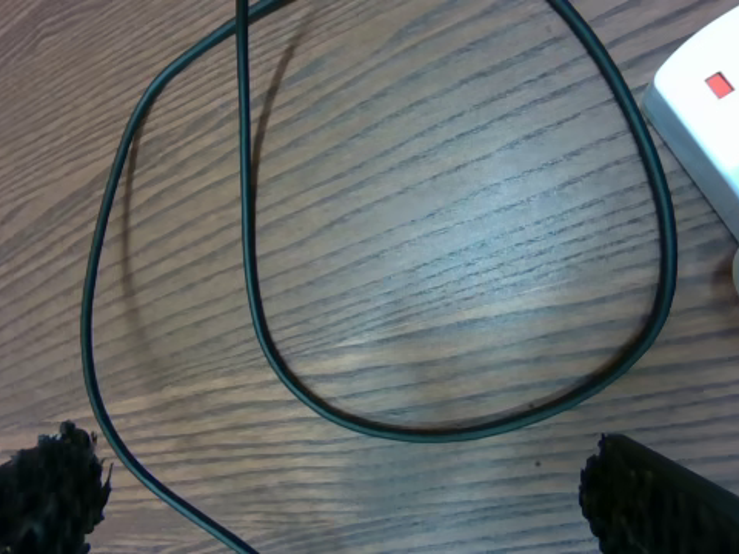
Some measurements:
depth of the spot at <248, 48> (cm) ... 22
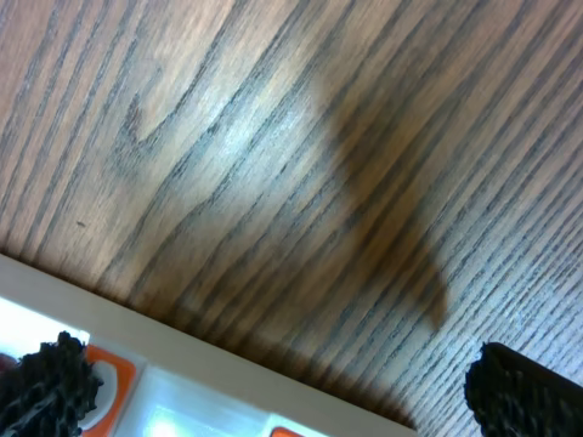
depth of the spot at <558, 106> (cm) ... 10
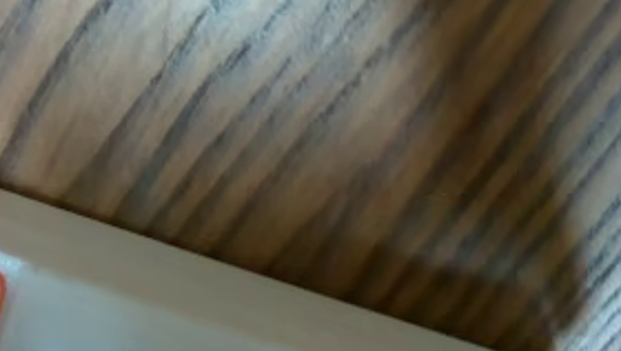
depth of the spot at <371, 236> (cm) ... 11
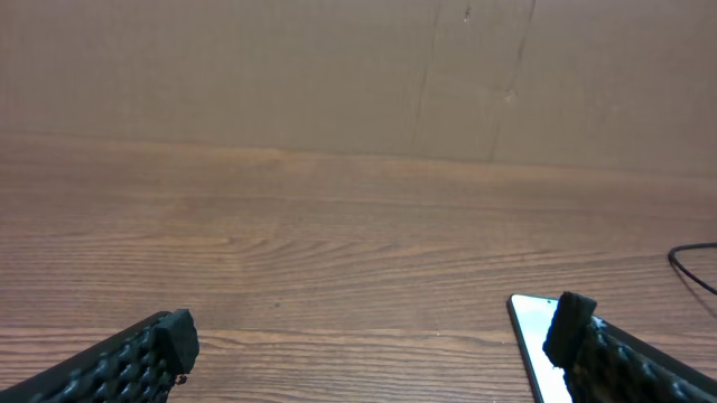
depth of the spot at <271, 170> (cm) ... 54
